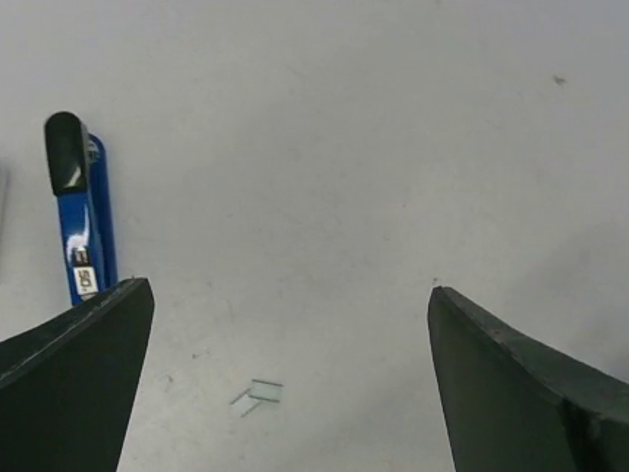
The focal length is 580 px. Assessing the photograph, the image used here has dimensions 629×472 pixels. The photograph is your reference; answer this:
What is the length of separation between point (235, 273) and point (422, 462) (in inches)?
7.96

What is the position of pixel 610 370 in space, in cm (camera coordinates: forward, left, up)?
(46.9, -24.1, -10.9)

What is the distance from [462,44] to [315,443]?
1.265 feet

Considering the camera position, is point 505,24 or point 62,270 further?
point 505,24

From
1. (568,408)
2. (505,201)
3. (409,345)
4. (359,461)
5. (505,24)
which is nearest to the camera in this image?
(568,408)

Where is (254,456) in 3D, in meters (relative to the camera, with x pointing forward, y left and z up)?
(0.419, 0.044, -0.161)

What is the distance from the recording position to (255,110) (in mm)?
505

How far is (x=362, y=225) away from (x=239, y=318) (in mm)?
128

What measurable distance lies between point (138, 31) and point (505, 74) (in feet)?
1.126

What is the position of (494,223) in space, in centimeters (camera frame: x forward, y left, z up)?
(49.8, -15.5, 1.1)

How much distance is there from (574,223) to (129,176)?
0.383m

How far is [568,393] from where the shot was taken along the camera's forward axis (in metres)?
0.079

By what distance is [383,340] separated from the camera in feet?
1.495

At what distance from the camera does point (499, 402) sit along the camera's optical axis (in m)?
0.093

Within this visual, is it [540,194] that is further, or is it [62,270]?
[540,194]

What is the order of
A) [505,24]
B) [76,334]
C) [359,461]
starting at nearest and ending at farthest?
[76,334] < [359,461] < [505,24]

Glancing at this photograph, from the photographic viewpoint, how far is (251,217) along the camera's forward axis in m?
0.475

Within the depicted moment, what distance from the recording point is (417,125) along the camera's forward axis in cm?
51.8

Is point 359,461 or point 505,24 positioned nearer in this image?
point 359,461

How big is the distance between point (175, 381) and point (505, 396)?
1.227ft

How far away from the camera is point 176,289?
45.0cm

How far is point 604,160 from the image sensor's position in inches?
20.85

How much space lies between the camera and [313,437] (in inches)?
16.85
